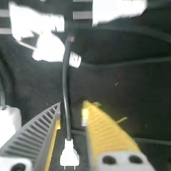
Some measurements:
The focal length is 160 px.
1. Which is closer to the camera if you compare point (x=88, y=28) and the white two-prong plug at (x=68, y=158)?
Point (x=88, y=28).
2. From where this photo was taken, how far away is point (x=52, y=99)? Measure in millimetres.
155 mm.
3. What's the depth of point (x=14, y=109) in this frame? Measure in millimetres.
154 mm.
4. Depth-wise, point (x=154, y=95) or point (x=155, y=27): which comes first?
Point (x=155, y=27).
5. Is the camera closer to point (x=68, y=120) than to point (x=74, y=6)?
No.
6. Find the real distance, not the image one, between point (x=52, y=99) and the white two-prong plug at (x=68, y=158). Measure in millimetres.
77 mm.
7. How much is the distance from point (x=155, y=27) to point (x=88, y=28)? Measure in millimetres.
53 mm.
